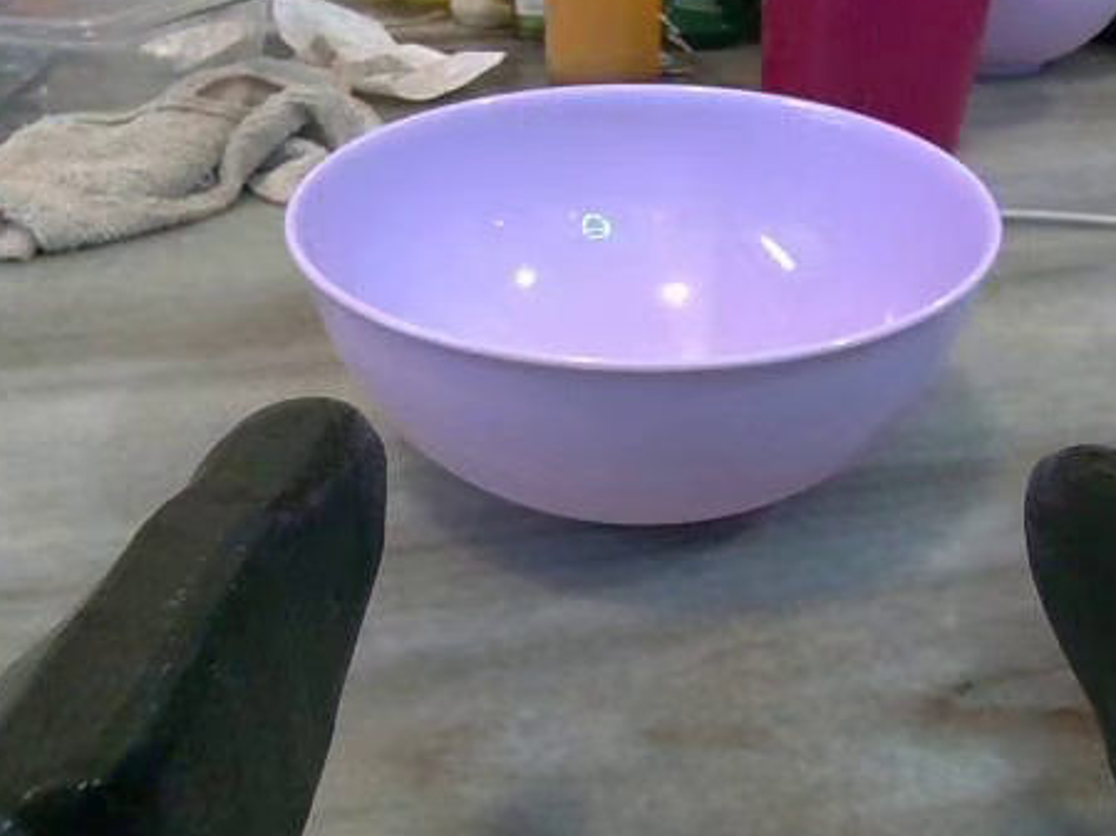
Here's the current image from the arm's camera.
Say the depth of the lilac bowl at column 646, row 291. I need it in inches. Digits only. 9.7
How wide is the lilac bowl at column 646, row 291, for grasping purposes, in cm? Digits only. 10.5
